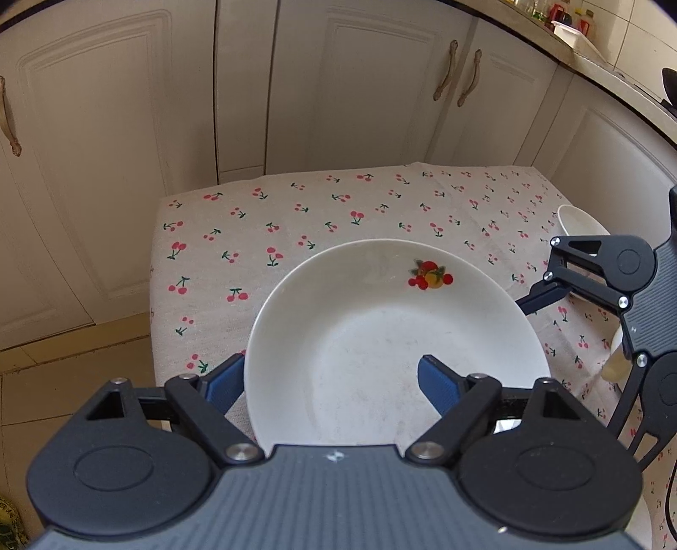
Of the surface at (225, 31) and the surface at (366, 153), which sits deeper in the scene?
The surface at (366, 153).
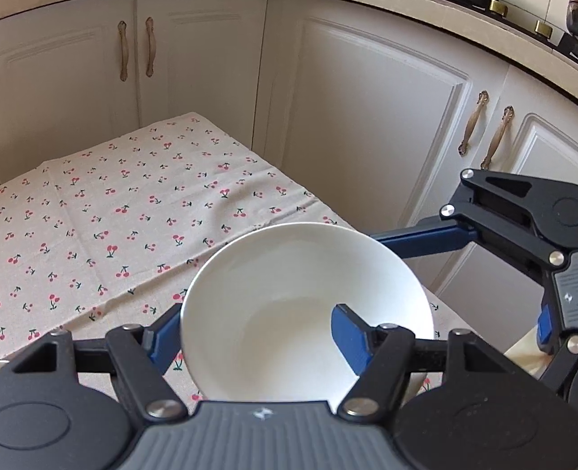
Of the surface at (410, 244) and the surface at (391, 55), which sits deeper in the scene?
The surface at (391, 55).
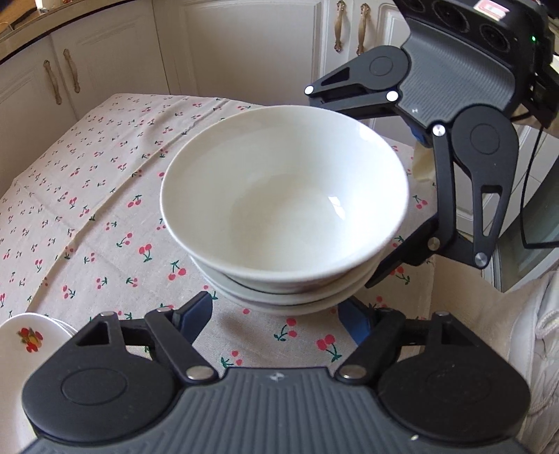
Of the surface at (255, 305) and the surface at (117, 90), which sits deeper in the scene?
The surface at (117, 90).
